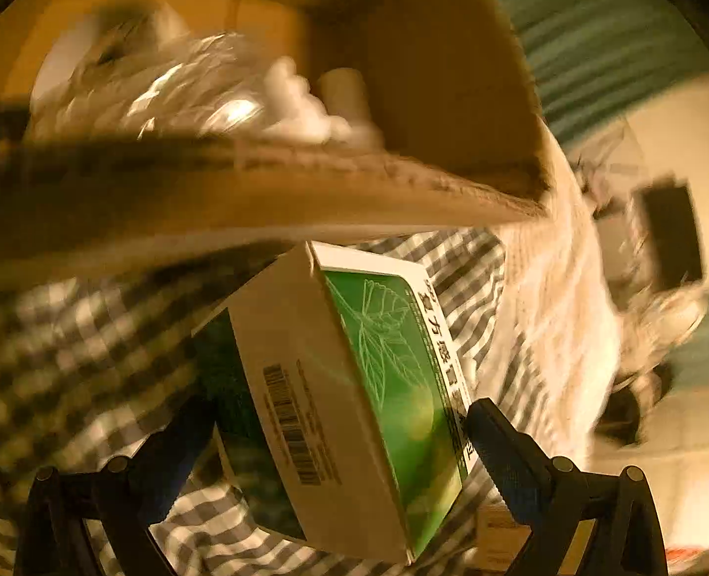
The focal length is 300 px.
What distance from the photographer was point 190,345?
13.0 cm

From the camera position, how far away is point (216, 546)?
0.346 ft

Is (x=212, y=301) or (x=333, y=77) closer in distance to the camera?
(x=212, y=301)

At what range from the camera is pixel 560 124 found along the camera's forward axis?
1472 millimetres

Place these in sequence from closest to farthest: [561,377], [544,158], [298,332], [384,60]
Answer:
[298,332], [544,158], [384,60], [561,377]

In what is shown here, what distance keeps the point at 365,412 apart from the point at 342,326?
0.064 ft

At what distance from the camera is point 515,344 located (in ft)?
0.929

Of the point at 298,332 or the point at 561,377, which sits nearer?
the point at 298,332

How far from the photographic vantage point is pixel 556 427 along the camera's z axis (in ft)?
1.048

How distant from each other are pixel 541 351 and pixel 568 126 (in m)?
2.010

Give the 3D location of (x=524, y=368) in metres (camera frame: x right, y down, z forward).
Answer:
(0.189, 0.085, 0.289)

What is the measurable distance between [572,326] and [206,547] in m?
0.458

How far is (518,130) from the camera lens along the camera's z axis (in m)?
0.117

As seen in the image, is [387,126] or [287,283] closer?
[287,283]

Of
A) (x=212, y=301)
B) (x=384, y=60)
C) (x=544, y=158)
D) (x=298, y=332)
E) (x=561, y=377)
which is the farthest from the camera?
(x=561, y=377)

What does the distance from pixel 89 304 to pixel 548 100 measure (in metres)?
2.369

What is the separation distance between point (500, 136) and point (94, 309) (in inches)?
8.55

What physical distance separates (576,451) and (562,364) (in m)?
0.181

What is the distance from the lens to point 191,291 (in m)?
0.136

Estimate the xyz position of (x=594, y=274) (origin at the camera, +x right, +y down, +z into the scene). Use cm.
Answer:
(39.2, -3.1, 38.3)

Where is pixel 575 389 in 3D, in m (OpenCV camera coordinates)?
(0.327, 0.139, 0.340)

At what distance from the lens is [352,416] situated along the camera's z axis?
0.062 meters

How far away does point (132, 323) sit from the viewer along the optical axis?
0.389ft
